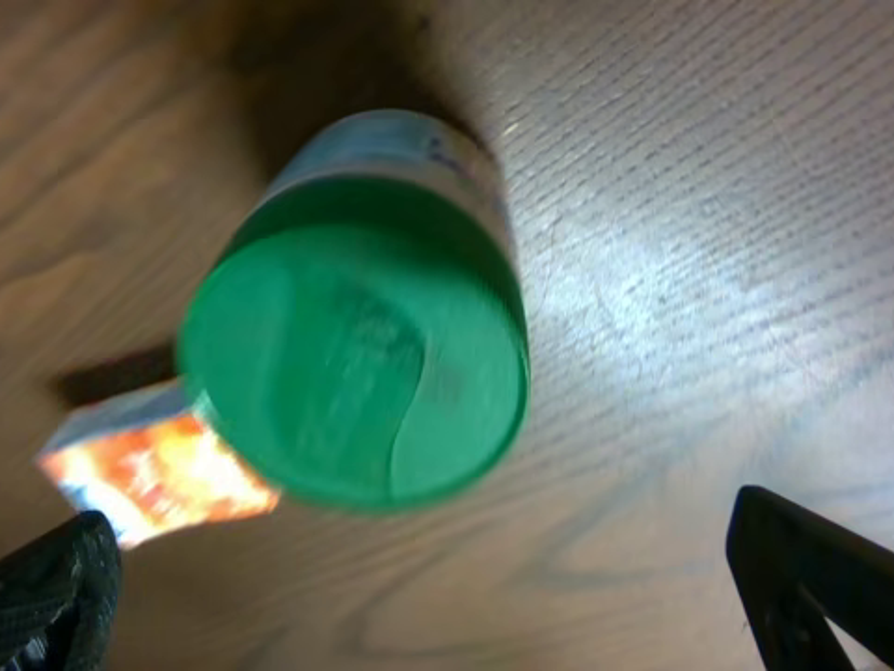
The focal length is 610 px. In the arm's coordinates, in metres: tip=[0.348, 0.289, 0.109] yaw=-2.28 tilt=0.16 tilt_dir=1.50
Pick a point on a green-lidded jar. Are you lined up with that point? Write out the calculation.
Green-lidded jar: at (354, 366)
Going straight down, the gripper lands at: (427, 444)
Error right in the image ~ -0.014 m
Error up in the image ~ 0.017 m
Image right, in the arm's axes = (cos(yaw), sin(yaw)) = (cos(-2.28), sin(-2.28)) = (-0.651, -0.759)
Image up, in the arm's axes = (-sin(yaw), cos(yaw)) = (0.759, -0.651)
Move = error right * image right + error up * image up = -0.014 * (-0.651, -0.759) + 0.017 * (0.759, -0.651) = (0.022, 0.000) m
New position = tip + move = (0.348, 0.289) + (0.022, 0.000) = (0.370, 0.289) m
Length of the move = sqrt(0.022**2 + 0.000**2) = 0.022 m
Lined up (within 0.02 m)? 0.022 >= 0.02, so no
